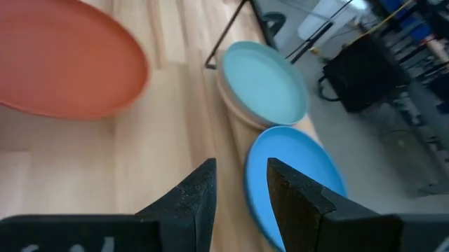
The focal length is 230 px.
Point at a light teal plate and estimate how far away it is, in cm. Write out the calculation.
Location: (265, 82)
Edges: (227, 51), (302, 117)
Apparent size = sqrt((302 - 227)^2 + (117 - 51)^2) = 100 px
Physical size: about 18.9 cm
Depth = focal length * physical size / apparent size = 230 * 18.9 / 100 = 43.5 cm
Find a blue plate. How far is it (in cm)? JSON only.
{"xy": [283, 143], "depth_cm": 38.3}
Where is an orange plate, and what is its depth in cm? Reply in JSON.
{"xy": [74, 66], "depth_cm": 28.8}
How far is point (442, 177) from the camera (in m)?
2.660
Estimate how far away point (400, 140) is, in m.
2.775
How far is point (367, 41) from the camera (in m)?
2.162
